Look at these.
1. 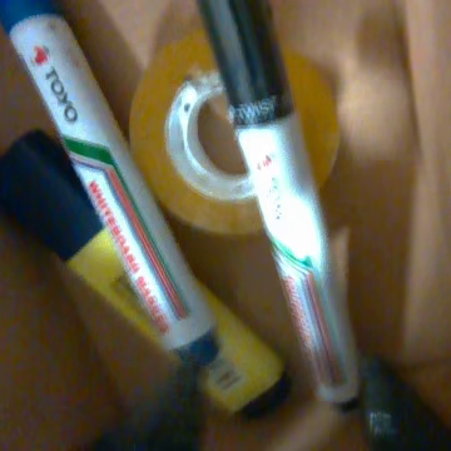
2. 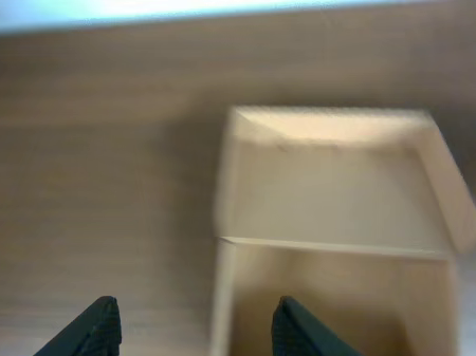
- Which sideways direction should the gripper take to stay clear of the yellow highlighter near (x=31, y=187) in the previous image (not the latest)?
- right
